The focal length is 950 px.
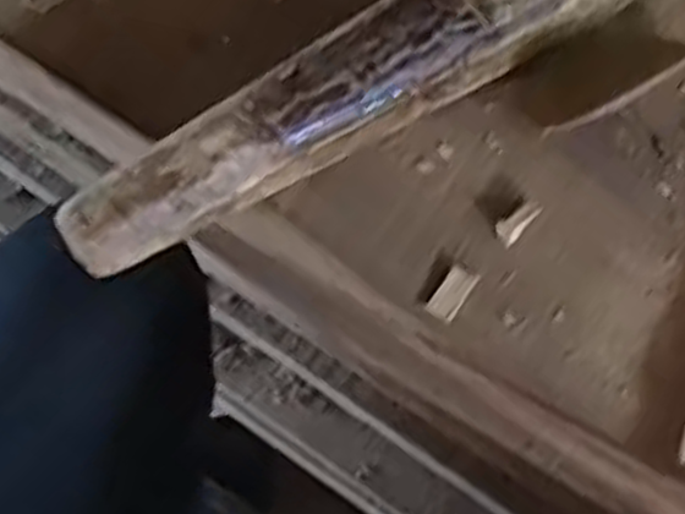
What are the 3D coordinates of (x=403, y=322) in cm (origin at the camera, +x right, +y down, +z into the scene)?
(2.6, 2.7, 39.8)

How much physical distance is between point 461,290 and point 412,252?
0.081 feet

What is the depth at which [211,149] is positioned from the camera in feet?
1.12

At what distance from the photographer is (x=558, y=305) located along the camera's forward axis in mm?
351

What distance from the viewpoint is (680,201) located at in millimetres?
359

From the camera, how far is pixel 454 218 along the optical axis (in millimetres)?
367

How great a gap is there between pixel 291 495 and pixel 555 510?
428 mm

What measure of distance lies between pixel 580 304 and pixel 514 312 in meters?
0.03

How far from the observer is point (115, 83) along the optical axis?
16.17 inches

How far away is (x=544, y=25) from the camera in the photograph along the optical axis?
35.7 centimetres

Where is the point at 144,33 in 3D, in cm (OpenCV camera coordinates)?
(-8.1, -9.4, 41.0)

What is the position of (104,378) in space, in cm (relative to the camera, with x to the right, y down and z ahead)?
(-10.0, 5.1, 44.3)

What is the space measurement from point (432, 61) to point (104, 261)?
13.4 cm

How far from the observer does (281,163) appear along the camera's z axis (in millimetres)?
349

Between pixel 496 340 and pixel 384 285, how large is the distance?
48 mm

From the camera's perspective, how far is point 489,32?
1.142 ft

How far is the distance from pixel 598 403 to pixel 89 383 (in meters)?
0.22

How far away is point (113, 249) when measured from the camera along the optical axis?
34.2 cm
